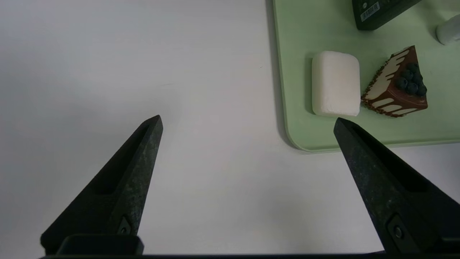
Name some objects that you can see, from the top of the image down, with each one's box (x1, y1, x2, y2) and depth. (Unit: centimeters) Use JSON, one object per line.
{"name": "green tray", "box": [273, 0, 460, 152], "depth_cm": 33.1}
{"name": "chocolate cake slice", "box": [361, 46, 428, 117], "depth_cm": 29.4}
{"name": "white rounded block", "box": [312, 51, 360, 117], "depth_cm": 29.7}

